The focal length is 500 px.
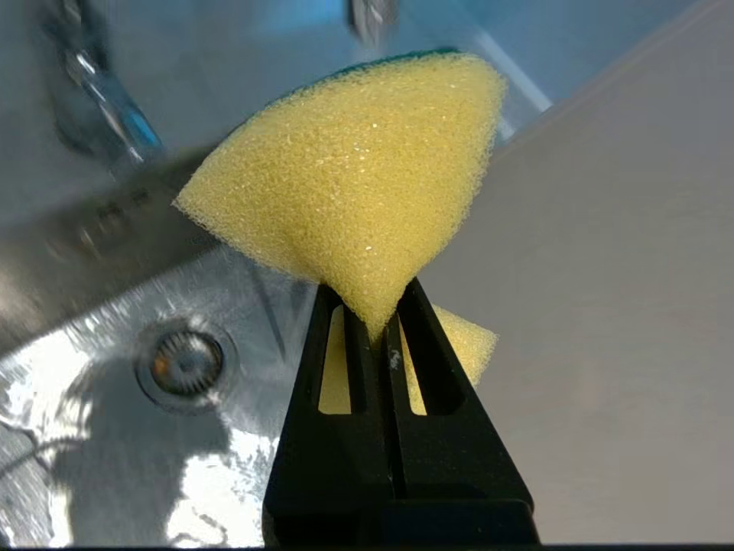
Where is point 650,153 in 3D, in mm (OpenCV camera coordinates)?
(245, -106, 449)

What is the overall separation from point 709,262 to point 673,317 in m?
0.058

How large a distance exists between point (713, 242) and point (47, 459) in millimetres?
630

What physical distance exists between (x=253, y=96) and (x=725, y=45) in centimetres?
37.6

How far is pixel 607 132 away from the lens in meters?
0.466

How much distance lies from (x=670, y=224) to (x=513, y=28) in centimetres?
23.4

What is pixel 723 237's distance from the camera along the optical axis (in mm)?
437

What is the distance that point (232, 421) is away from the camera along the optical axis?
1.706 feet

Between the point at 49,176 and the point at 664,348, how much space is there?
0.556 meters

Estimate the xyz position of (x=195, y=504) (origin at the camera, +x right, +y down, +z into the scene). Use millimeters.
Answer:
(-171, 228, 474)

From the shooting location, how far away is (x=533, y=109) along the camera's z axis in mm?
501

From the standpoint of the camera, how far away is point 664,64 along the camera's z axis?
0.416 metres

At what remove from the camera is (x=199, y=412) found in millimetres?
511

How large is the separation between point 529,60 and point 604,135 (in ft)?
0.337

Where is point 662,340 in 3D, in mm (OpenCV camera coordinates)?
(277, 62, 484)

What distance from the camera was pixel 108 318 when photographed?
506 mm

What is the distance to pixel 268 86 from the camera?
468mm

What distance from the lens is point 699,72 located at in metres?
0.401
